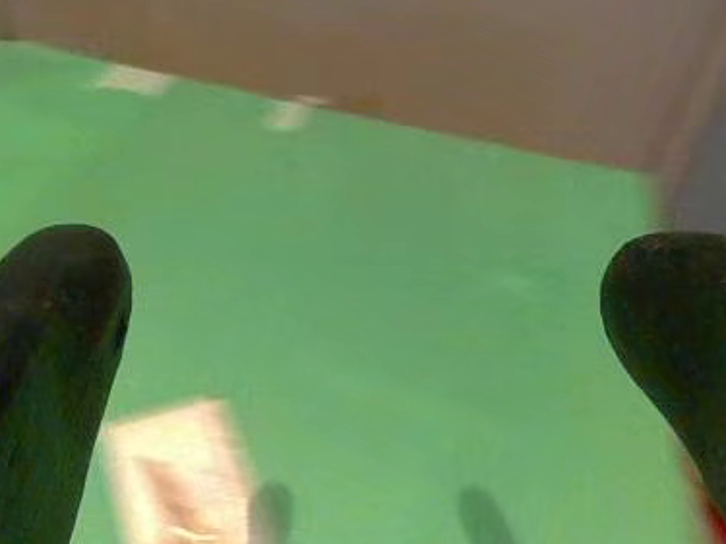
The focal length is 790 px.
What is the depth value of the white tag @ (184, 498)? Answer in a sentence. The distance between the lens and the white tag @ (184, 498) is 0.329m.
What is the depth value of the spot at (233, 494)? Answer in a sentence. The distance between the lens and the spot at (233, 494) is 0.333m.
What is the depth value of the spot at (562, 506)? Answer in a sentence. The distance between the lens and the spot at (562, 506) is 0.354m.
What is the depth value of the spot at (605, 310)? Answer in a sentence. The distance between the lens and the spot at (605, 310) is 0.109m.
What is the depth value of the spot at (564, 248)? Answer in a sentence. The distance between the lens and the spot at (564, 248) is 0.484m.
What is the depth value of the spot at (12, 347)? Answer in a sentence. The distance between the lens and the spot at (12, 347) is 0.069m.
